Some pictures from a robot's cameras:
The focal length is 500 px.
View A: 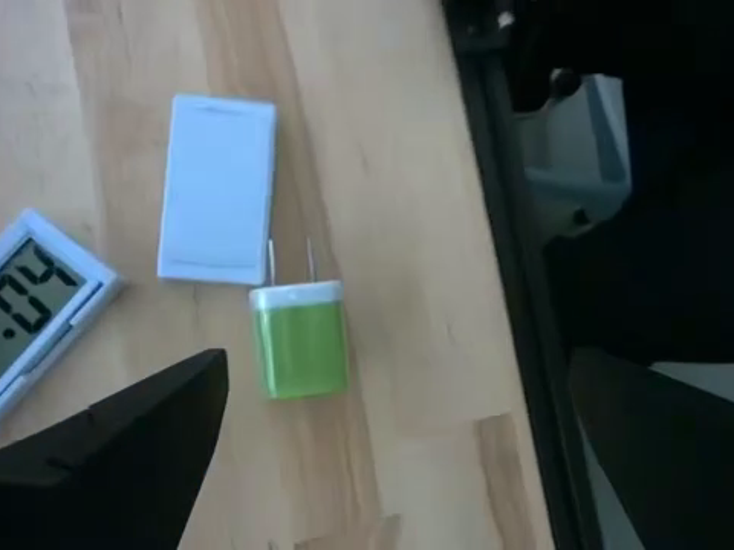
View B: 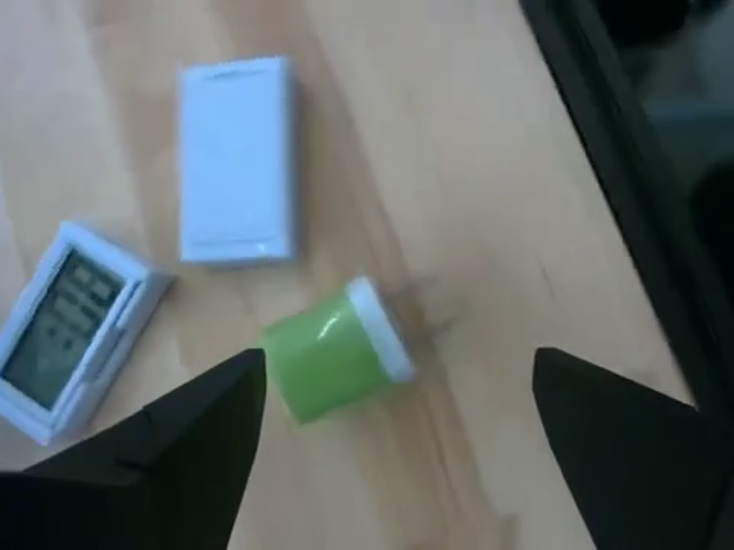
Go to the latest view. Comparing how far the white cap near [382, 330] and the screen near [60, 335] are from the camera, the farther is the screen.
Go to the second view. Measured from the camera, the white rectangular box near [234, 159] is 144 millimeters away.
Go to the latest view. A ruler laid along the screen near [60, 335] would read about 45 millimeters.
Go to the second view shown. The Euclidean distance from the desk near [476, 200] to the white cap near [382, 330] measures 54 millimeters.
